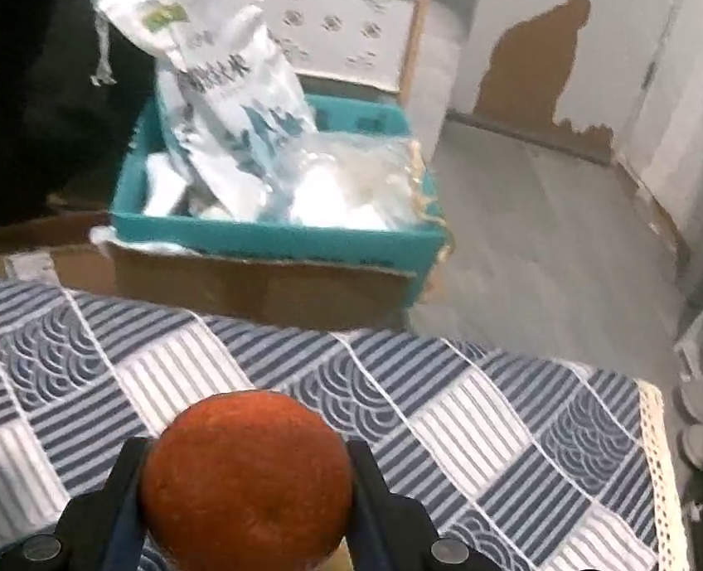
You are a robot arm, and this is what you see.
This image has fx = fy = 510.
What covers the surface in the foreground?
a blue and white patterned cloth
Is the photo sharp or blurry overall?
blurry
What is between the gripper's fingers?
a round orange fruit
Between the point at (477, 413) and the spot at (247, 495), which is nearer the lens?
the spot at (247, 495)
